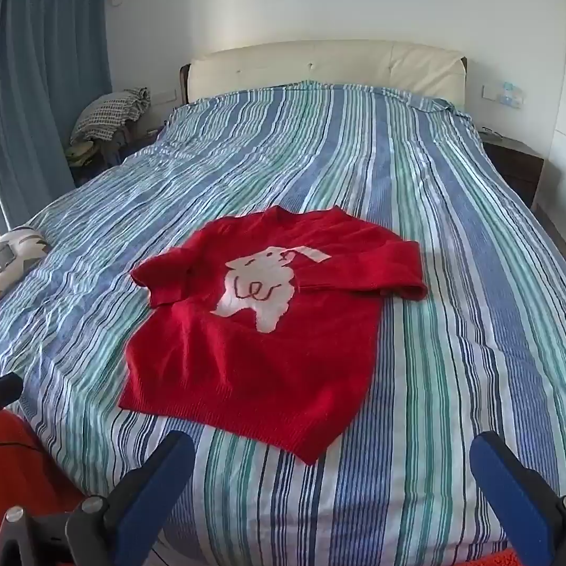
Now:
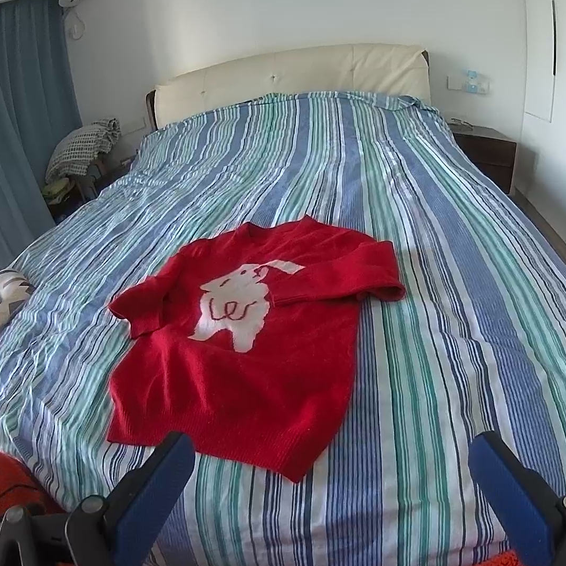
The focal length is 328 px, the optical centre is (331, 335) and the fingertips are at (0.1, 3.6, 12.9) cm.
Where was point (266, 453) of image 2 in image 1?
[281, 433]
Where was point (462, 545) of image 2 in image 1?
[459, 540]
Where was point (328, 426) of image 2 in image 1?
[343, 414]
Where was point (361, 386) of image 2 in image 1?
[378, 378]
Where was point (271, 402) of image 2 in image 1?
[289, 385]
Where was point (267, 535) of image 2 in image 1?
[273, 513]
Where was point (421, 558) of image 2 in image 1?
[419, 550]
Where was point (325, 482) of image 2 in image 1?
[336, 467]
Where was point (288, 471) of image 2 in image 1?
[301, 453]
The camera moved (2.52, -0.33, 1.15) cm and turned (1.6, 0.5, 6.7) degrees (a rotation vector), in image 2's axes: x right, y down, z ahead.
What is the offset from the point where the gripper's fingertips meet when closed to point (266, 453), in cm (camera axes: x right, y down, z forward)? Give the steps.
In image 1: (281, 433)
Lens distortion: too large to triangulate
Estimated depth ≈ 33.3 cm
Right of the camera ≈ -7.0 cm
Down from the camera ≈ 12.6 cm
Offset = (right, down, depth) - fingertips = (-7.0, 12.6, 33.3) - (0.1, 3.6, 12.9) = (-7.1, 9.0, 20.4) cm
Is that point where the fingertips would close? no
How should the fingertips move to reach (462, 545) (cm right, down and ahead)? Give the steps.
In image 1: (459, 540)
Lens distortion: too large to triangulate
Estimated depth ≈ 25.2 cm
Right of the camera ≈ 12.7 cm
Down from the camera ≈ 20.3 cm
Offset = (right, down, depth) - fingertips = (12.7, 20.3, 25.2) - (0.1, 3.6, 12.9) = (12.6, 16.7, 12.3) cm
Is that point where the fingertips would close? no
